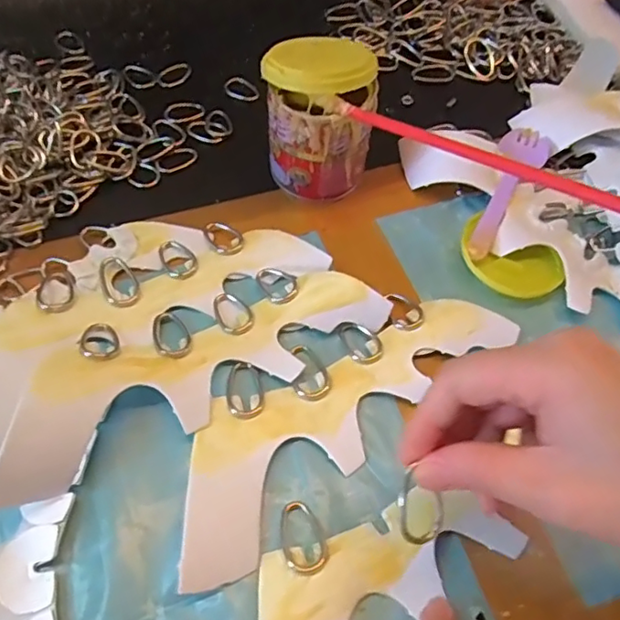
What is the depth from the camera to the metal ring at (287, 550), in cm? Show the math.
Edges: (293, 501), (311, 574)
Real size parallel to the image plane ≈ 3.6 cm
Size in pixels = √((311 − 293)² + (574 − 501)²) = 75 px
Focal length ≈ 580 px
Distance from the camera = focal length × real size ÷ size in pixels = 580 × 3.6 ÷ 75 = 27.8 cm
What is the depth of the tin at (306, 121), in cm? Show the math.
Edges: (319, 36), (319, 199)
Real size parallel to the image plane ≈ 10.2 cm
Size in pixels = 199 − 36 = 163 px
Distance from the camera = focal length × real size ÷ size in pixels = 580 × 10.2 ÷ 163 = 36.3 cm
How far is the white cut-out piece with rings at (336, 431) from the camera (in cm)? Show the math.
Edges: (178, 593), (498, 313)
Real size parallel to the image plane ≈ 22.4 cm
Size in pixels = √((498 − 178)² + (593 − 313)²) = 425 px
Distance from the camera = focal length × real size ÷ size in pixels = 580 × 22.4 ÷ 425 = 30.6 cm
